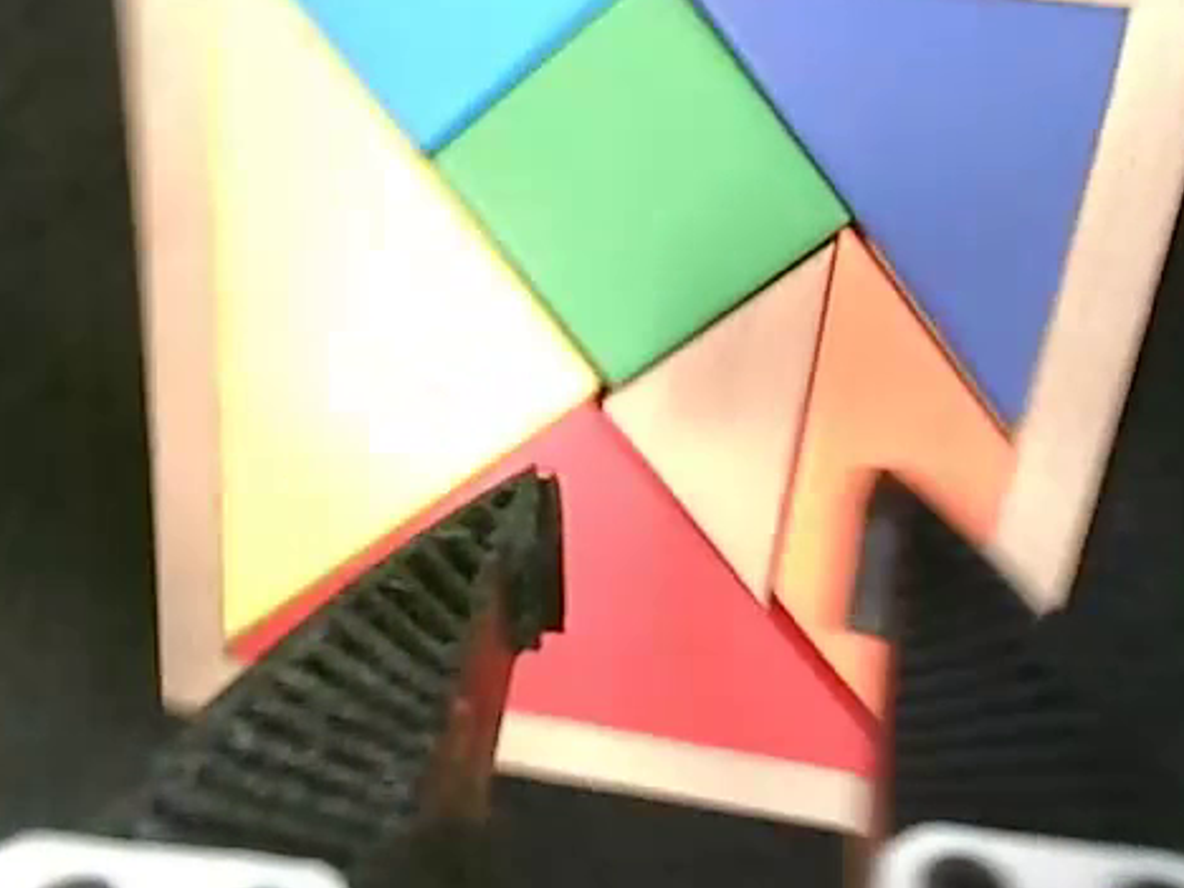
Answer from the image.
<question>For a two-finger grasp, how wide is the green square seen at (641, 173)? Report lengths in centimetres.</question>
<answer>3.7 centimetres</answer>
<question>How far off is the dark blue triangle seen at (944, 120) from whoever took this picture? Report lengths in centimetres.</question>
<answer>13.4 centimetres</answer>
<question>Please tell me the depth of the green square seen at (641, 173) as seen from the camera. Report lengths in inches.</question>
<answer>5.5 inches</answer>
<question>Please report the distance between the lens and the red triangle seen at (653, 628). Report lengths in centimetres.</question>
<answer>16.3 centimetres</answer>
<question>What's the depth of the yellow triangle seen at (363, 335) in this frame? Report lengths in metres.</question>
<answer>0.153 metres</answer>
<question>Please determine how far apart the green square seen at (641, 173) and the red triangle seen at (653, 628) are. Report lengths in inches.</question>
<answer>2.6 inches</answer>
